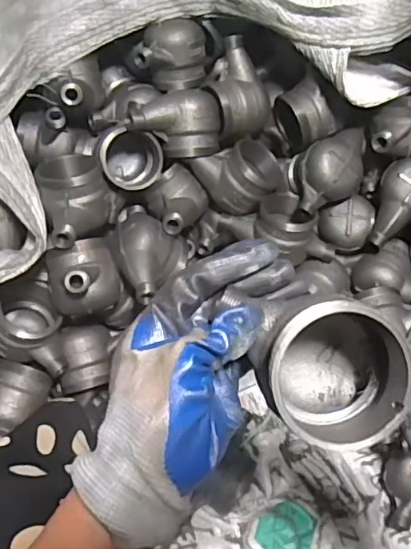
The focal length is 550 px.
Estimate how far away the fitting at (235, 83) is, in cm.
74.8
